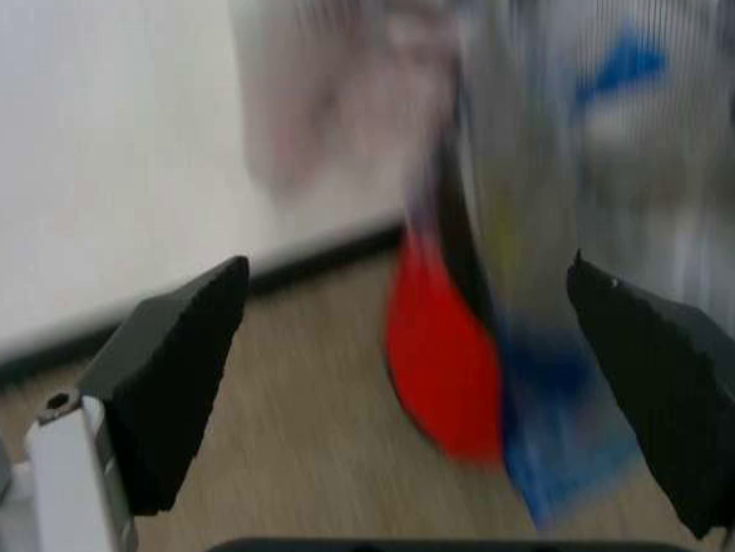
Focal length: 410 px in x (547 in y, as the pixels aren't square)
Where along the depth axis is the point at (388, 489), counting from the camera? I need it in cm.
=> The depth is 45.5 cm.
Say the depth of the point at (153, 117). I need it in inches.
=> 13.3 in from the camera.
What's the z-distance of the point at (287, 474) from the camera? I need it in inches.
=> Its depth is about 17.8 in.
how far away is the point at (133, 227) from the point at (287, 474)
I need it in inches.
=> I'd say 9.8 in.
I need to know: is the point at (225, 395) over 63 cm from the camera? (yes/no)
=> no
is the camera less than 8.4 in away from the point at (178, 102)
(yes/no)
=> no
